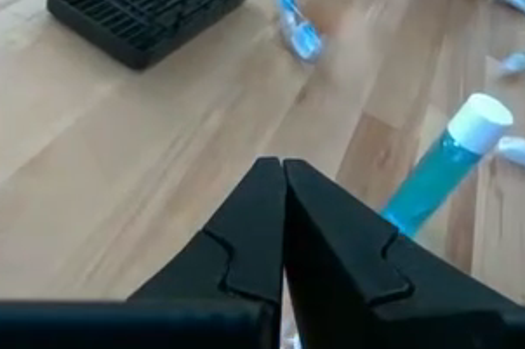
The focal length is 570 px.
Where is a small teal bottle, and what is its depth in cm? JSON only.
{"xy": [480, 122], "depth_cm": 25.5}
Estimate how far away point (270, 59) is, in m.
0.357
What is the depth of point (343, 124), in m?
0.335
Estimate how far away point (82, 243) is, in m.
0.224
